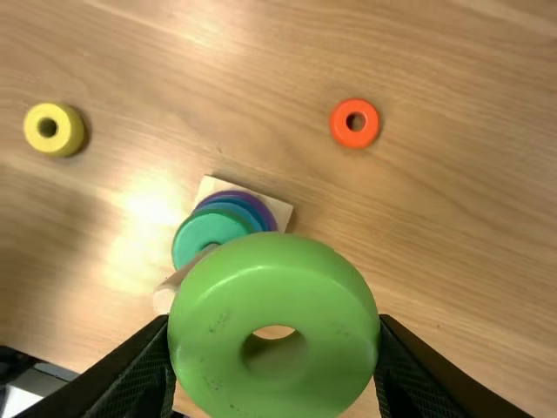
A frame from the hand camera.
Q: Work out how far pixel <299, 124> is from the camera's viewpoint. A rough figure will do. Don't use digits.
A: Thirty-one centimetres
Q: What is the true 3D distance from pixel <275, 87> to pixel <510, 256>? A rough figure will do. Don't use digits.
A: Twenty-seven centimetres
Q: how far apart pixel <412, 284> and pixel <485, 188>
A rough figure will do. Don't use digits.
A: Eleven centimetres
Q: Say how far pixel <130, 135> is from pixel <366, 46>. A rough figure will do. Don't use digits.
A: Twenty-three centimetres
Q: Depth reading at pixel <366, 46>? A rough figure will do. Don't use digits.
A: Thirty centimetres
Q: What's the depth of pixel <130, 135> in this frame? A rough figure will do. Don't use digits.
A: Thirty-one centimetres
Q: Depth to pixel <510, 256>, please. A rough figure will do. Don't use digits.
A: Thirty-one centimetres
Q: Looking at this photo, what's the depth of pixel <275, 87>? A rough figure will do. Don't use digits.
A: Thirty-one centimetres
